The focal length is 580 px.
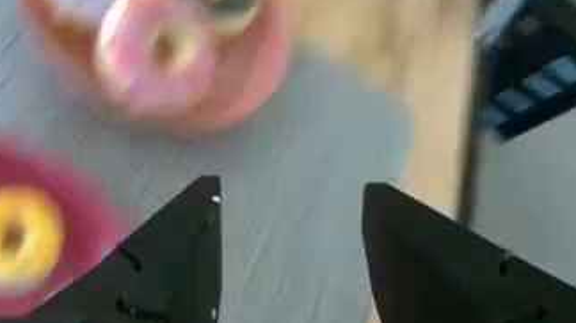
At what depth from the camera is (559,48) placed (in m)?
0.761

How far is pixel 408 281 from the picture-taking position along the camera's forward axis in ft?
0.286

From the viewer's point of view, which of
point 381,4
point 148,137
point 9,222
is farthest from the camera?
point 381,4

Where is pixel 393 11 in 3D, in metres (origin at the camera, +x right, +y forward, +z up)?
(0.126, 0.686, 0.181)

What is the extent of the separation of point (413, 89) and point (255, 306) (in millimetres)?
323

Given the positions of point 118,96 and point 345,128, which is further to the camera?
point 345,128

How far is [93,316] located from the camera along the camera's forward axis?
0.196 ft

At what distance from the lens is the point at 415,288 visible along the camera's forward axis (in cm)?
8.5

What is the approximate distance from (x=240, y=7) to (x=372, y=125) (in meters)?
0.185

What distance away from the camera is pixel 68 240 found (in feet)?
1.100

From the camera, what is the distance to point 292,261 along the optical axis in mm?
450

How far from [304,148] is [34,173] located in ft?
0.794

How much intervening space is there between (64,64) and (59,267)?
5.14 inches

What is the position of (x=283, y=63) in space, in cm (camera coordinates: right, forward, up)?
(-0.4, 46.8, 8.1)

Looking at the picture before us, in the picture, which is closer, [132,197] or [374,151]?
[132,197]

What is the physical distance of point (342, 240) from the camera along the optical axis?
1.607ft

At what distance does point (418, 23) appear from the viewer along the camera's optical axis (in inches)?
27.53

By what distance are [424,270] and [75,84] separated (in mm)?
358

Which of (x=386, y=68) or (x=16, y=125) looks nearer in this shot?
(x=16, y=125)

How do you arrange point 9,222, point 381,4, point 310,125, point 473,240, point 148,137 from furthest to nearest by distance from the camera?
point 381,4 → point 310,125 → point 148,137 → point 9,222 → point 473,240

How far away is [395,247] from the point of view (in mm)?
91

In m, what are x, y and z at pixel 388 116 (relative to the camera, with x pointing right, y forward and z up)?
(0.102, 0.595, 0.047)
